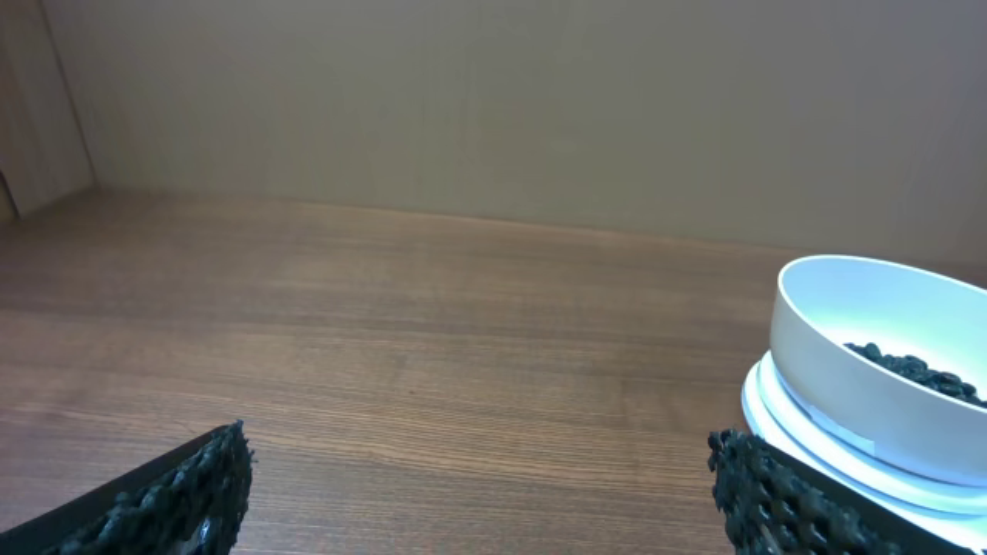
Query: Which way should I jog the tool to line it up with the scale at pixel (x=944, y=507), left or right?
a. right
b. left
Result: a
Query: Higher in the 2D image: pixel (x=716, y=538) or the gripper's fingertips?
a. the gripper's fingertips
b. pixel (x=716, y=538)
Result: a
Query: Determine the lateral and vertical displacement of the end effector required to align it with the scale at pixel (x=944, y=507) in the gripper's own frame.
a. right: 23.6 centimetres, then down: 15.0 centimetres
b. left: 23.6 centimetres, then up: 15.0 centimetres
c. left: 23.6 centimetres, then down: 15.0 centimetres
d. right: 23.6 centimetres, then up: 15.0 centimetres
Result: a
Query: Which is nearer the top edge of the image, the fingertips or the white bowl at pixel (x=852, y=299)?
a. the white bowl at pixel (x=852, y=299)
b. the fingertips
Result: a
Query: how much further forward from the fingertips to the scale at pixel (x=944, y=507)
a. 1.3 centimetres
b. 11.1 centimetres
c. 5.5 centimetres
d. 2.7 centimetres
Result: b
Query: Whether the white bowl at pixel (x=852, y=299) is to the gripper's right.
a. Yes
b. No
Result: a
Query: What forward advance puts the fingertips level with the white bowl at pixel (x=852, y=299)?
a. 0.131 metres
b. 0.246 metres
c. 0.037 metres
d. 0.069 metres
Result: b
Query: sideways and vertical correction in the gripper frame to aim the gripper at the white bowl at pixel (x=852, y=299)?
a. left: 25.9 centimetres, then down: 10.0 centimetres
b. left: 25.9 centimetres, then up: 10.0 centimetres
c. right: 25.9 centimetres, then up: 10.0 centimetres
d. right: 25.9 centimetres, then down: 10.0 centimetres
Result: d
